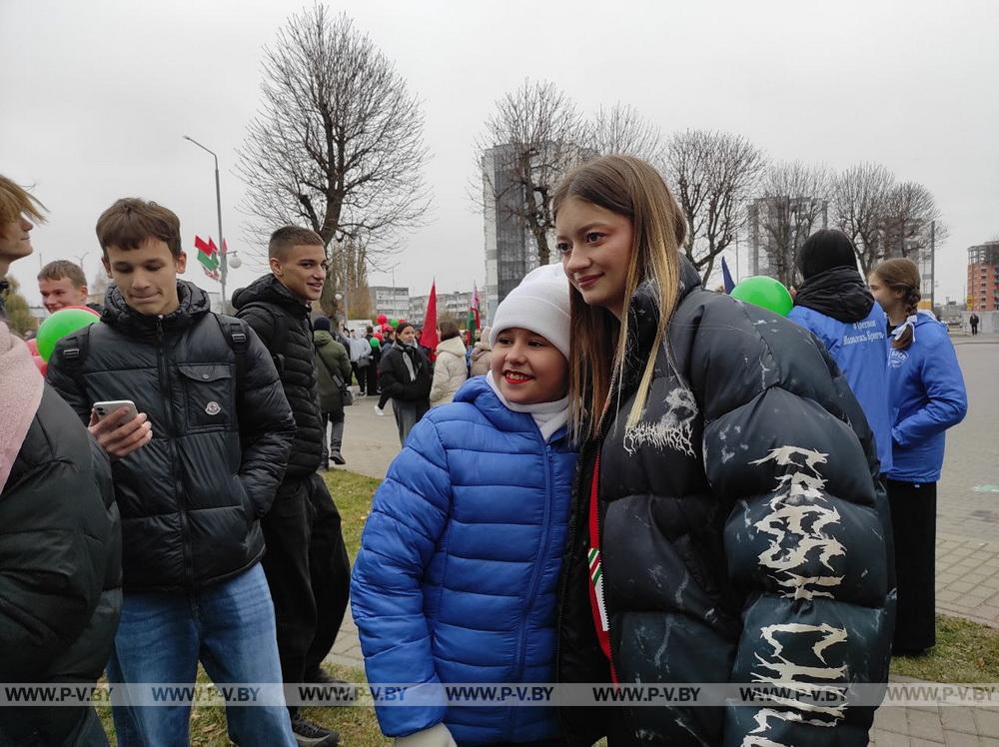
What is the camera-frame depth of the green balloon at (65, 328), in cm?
342.6
